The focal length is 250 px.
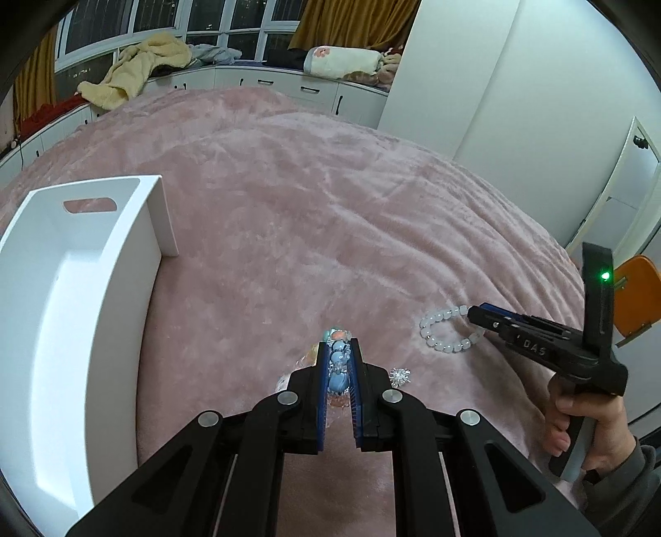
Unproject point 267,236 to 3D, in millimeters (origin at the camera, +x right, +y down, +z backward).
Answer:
(-73, -53, -268)

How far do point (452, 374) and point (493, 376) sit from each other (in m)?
0.058

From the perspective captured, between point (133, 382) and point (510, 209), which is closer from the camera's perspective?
point (133, 382)

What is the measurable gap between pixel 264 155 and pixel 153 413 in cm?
39.1

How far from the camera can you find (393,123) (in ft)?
3.144

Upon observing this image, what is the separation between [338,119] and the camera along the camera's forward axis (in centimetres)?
60.2

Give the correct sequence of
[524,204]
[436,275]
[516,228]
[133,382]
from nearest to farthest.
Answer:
[133,382] → [436,275] → [516,228] → [524,204]

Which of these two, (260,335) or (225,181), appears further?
(225,181)

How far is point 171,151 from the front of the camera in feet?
1.053

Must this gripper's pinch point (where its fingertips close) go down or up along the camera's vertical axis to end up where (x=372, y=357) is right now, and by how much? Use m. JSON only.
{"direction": "down", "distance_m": 0.029}

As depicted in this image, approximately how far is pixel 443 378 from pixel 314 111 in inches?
27.89

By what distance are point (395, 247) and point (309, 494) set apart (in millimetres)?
277

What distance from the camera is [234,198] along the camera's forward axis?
29.2 cm

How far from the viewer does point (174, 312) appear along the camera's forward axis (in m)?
0.191

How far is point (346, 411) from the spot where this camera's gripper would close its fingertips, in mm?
82

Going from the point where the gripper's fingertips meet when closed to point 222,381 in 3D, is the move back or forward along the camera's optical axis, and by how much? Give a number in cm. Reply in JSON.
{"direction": "forward", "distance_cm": 4.2}

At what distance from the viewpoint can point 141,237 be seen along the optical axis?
152 mm

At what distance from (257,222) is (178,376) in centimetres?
18.8

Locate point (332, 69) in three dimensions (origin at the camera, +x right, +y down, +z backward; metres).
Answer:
(-0.006, -1.237, -1.069)

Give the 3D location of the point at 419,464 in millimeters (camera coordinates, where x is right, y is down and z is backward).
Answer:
(20, 41, -45)

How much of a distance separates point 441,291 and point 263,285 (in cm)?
19.7

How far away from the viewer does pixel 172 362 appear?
167mm

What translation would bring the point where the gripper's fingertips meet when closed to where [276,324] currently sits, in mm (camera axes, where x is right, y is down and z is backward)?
(-49, 0, -82)

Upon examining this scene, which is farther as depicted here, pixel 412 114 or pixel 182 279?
pixel 412 114

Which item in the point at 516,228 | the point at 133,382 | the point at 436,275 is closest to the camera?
the point at 133,382

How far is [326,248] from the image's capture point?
27.9cm

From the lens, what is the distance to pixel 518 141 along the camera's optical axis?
77.7cm
